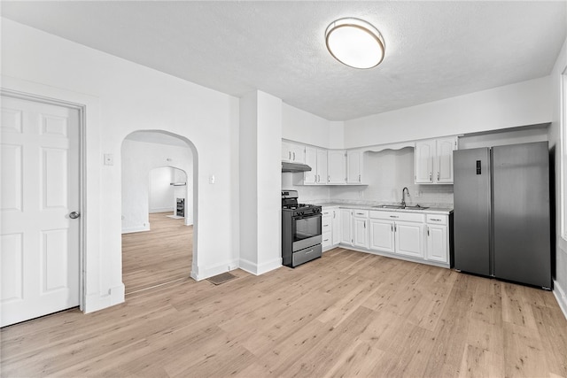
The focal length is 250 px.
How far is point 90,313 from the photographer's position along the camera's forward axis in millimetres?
2480

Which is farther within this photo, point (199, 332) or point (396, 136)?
point (396, 136)

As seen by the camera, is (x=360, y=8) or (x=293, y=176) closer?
(x=360, y=8)

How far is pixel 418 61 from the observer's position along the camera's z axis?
2812 mm

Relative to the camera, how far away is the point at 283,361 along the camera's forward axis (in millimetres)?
1834

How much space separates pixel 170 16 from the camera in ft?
6.85

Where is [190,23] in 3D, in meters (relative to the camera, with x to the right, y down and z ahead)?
(-0.82, -1.45, 2.18)

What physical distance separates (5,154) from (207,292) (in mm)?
2337

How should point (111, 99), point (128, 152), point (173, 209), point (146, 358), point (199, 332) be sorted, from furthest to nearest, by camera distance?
point (173, 209) → point (128, 152) → point (111, 99) → point (199, 332) → point (146, 358)

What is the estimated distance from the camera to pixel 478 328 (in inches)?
87.7

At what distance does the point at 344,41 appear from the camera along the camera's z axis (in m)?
2.23

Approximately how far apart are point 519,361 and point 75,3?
4.30m

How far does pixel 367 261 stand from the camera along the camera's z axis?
13.8ft

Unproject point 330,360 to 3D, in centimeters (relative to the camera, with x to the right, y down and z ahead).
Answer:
(34, 127, 184)

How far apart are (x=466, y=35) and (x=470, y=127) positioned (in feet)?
6.34

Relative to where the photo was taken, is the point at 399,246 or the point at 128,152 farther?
the point at 128,152

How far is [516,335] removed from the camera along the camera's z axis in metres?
2.13

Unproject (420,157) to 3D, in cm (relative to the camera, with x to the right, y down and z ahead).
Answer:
(240, -56, 438)

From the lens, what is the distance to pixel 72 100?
2.43 metres

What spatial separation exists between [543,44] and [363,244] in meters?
3.51

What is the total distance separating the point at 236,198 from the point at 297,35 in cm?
238

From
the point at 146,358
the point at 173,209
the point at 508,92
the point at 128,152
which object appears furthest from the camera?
the point at 173,209

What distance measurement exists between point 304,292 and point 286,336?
0.90 metres
